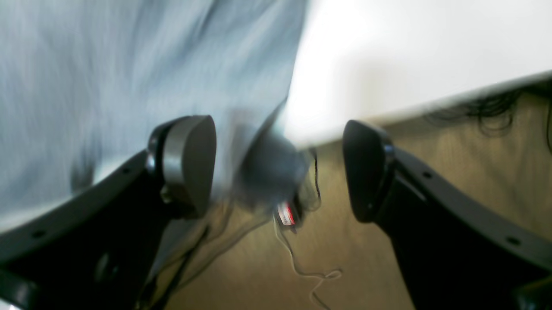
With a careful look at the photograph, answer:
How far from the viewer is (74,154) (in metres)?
0.235

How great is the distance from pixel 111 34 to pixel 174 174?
0.590ft

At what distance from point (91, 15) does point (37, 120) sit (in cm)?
12.9

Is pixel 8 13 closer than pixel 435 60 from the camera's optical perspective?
No

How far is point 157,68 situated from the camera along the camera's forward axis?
187mm

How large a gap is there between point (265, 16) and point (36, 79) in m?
0.226

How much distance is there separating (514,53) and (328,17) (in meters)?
0.108

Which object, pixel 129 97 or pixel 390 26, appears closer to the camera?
pixel 390 26

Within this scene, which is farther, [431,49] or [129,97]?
[129,97]

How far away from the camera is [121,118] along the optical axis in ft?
0.695

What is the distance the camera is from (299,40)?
6.15 inches

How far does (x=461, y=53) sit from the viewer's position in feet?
0.451

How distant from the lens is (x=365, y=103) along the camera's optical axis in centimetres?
15.9

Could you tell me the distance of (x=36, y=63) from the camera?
211 mm

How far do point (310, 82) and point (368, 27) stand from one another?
4.7 centimetres

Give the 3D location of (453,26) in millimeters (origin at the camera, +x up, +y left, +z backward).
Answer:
(74, -101, -134)

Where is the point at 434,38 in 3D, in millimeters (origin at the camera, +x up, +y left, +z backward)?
(69, -93, -138)

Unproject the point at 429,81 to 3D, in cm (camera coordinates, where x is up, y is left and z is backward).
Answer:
(4.6, -9.5, -14.6)

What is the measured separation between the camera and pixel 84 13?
0.605ft

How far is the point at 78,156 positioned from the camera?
0.767ft
